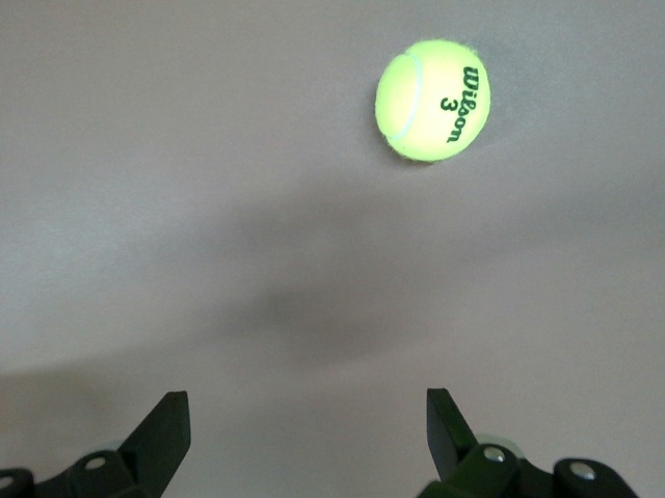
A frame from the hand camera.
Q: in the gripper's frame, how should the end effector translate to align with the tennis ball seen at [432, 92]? 64 mm right; 138 mm up
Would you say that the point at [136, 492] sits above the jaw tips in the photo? no
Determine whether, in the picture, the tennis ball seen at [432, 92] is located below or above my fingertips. above
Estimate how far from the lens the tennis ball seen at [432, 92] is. about 215 mm
